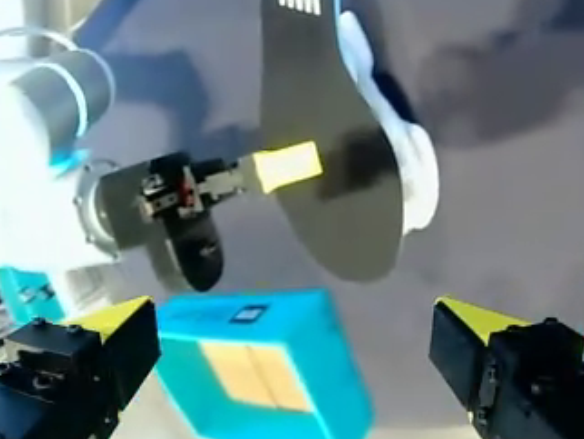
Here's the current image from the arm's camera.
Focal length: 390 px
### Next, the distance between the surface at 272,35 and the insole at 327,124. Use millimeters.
roughly 77 mm

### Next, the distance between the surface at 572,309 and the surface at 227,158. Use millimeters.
roughly 563 mm

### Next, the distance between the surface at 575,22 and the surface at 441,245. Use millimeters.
roughly 328 mm

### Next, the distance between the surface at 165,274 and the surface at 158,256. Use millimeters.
roughly 16 mm

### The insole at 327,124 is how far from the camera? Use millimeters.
roughly 244 mm

